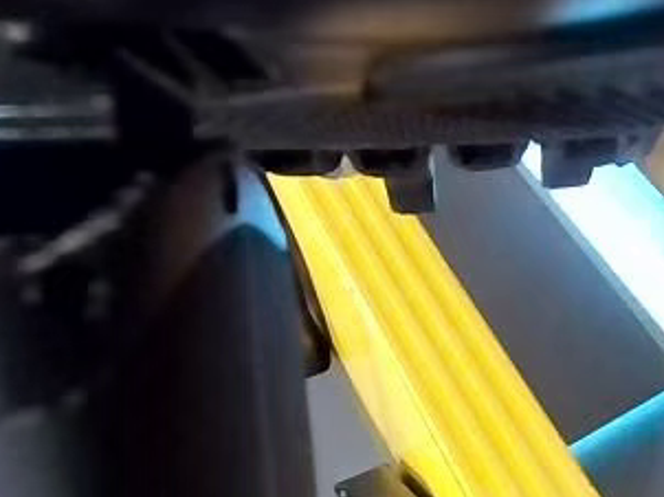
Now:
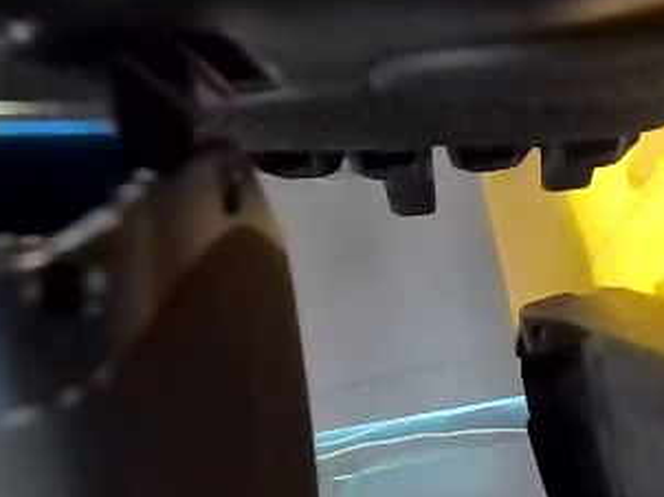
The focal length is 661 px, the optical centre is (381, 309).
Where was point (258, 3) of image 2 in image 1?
on the gripper
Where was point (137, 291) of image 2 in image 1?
on the gripper
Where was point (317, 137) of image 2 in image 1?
on the gripper
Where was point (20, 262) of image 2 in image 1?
on the gripper
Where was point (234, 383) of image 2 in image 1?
on the gripper
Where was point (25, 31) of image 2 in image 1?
on the gripper
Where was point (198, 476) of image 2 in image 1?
on the gripper
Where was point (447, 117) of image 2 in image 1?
on the gripper
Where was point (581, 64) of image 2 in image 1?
on the gripper
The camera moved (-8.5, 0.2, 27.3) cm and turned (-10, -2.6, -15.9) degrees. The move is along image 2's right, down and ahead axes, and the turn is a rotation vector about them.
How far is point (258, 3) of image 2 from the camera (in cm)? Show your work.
Match in image 1: it moves with the camera, so can't triangulate
Depth ≈ 5.4 cm
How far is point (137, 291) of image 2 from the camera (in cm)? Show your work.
Match in image 1: it moves with the camera, so can't triangulate
Depth ≈ 5.4 cm
